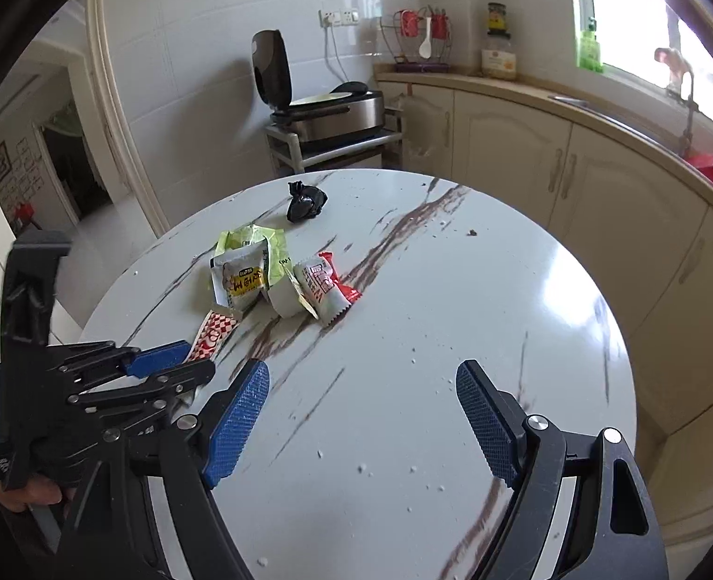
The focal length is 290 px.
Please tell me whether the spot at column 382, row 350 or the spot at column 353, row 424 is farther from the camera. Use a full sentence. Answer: Of the spot at column 382, row 350 and the spot at column 353, row 424, the more distant from the viewpoint is the spot at column 382, row 350.
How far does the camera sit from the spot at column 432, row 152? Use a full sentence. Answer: From the look of it, the spot at column 432, row 152 is 38.2 inches from the camera.
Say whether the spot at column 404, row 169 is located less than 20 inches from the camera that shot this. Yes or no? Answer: no
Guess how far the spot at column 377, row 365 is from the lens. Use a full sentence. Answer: In this image, the depth of the spot at column 377, row 365 is roughly 7.0 inches.
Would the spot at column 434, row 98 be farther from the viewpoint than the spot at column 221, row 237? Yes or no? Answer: yes
